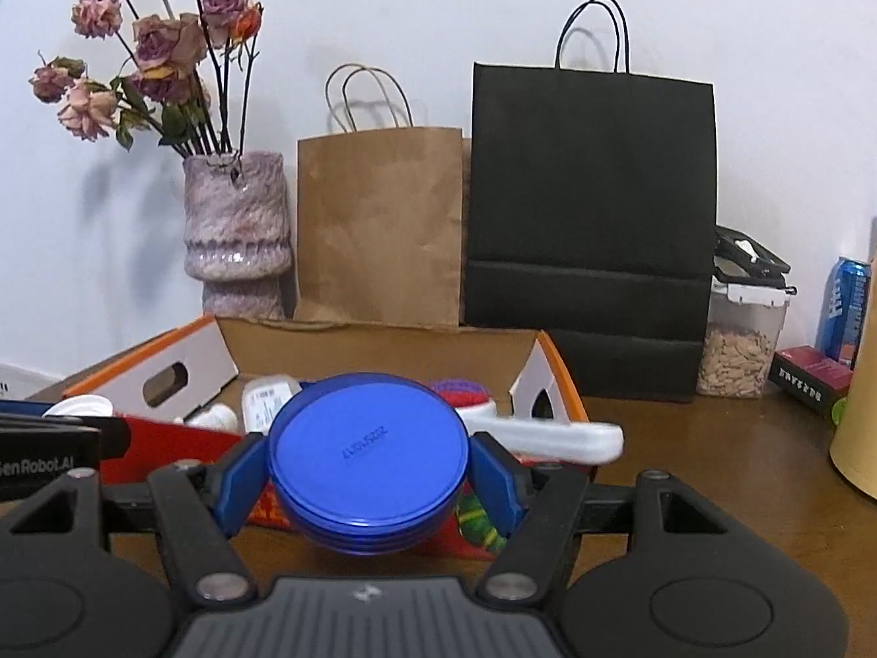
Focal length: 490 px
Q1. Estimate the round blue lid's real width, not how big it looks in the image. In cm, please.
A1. ~5.8 cm

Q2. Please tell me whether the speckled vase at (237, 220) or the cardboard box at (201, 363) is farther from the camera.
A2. the speckled vase

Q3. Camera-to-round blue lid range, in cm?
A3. ~13.9 cm

